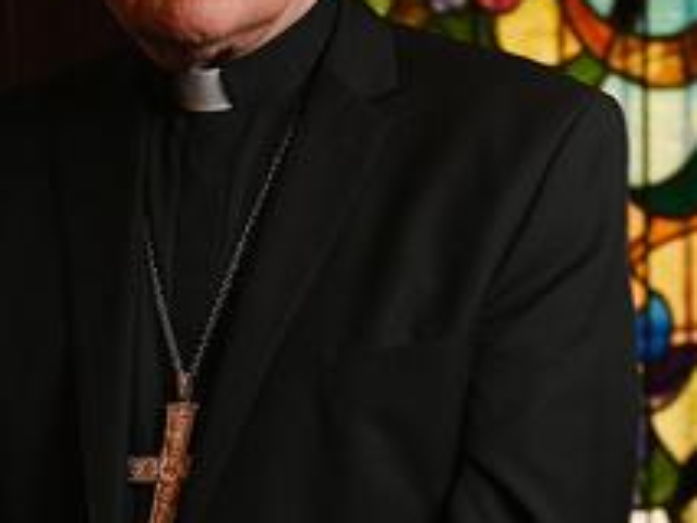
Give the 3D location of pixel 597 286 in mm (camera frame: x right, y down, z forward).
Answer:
(203, 20, 2200)

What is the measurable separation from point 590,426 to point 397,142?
31cm

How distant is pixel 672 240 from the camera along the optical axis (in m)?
4.91

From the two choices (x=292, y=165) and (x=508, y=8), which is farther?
(x=508, y=8)

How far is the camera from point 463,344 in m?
2.15

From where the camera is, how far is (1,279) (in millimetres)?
2293

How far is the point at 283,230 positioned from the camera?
2.24 metres

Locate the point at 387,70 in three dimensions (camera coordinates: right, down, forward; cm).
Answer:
(3, -17, 235)

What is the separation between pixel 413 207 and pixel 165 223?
261 millimetres

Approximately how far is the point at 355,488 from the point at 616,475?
0.22 m

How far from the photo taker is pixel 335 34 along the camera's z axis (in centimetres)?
235

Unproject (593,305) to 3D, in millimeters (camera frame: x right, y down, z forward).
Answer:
(200, 36, 2190)

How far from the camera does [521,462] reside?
2129 mm

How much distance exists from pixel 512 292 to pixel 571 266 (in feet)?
0.18

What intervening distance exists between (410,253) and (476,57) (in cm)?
24

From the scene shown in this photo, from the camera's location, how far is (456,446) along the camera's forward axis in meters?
2.16

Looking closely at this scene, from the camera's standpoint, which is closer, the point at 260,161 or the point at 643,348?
the point at 260,161

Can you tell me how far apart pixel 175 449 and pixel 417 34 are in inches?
18.0

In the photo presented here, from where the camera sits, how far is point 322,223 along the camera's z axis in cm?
225

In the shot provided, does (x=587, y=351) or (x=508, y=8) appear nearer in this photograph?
(x=587, y=351)

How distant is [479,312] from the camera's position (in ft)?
7.11
